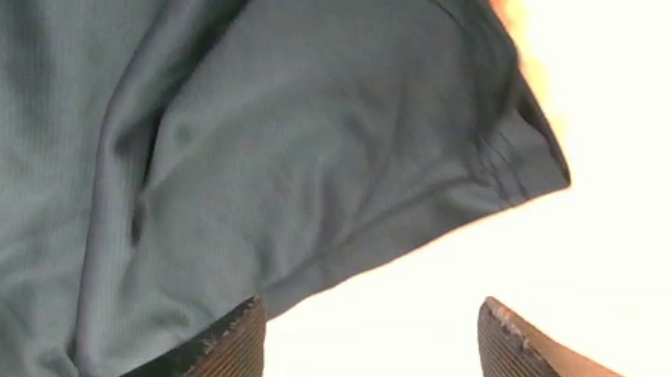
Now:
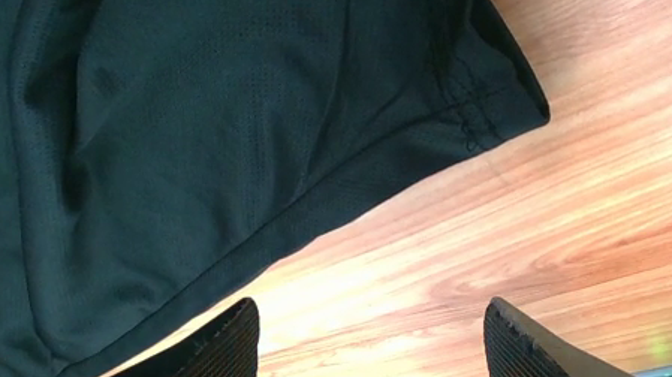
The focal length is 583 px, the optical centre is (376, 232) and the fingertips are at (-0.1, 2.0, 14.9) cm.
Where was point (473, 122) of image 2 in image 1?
[506, 184]
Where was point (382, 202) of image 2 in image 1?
[418, 248]
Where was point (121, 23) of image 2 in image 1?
[209, 87]
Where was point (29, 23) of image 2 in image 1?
[131, 84]
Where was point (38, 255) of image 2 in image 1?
[95, 283]
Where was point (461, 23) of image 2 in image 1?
[505, 105]
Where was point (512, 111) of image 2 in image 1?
[540, 176]
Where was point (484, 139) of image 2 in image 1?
[513, 198]
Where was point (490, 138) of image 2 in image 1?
[518, 197]
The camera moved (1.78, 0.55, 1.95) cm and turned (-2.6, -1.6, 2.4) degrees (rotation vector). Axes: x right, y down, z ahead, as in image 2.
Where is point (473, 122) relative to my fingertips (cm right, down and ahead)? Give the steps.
Match in image 1: (506, 184)
Lens distortion: small
Corrected for the turn = (506, 184) rotated by (2.6, 1.6, -2.4) degrees = (521, 151)
Shift in x = 521 - 473 = 48 px
Pixels from centre = 521 - 376 = 145 px
Depth = (focal length * move right - pixels from centre * move ahead) / shift = (583 * 1.78 - 145 * 1.95) / 48 = (1037.74 - 282.75) / 48 = 754.99 / 48 = 15.7 cm
Right of the camera = (x - centre x) * depth / focal length = (473 - 376) * 15.7 / 583 = 2.6 cm
Down from the camera = (y - centre y) * depth / focal length = (122 - 232) * 15.7 / 583 = -3.0 cm
Offset = (right, down, depth) - fingertips = (2.6, -3.0, 15.7) - (-0.1, 2.0, 14.9) = (2.7, -5.0, 0.8) cm
Between the fingers? no
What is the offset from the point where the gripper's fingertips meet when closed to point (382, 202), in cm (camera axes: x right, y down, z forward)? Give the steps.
Match in image 1: (418, 248)
Lens distortion: small
Corrected for the turn = (418, 248) rotated by (2.6, 1.6, -2.4) degrees = (434, 219)
Shift in x = 434 - 382 = 52 px
Pixels from centre = 434 - 376 = 58 px
Depth = (focal length * move right - pixels from centre * move ahead) / shift = (583 * 1.78 - 58 * 1.95) / 52 = (1037.74 - 113.1) / 52 = 924.64 / 52 = 17.8 cm
Right of the camera = (x - centre x) * depth / focal length = (382 - 376) * 17.8 / 583 = 0.2 cm
Down from the camera = (y - centre y) * depth / focal length = (202 - 232) * 17.8 / 583 = -0.9 cm
Offset = (right, down, depth) - fingertips = (0.2, -0.9, 17.8) - (-0.1, 2.0, 14.9) = (0.3, -2.9, 2.9) cm
Between the fingers? no
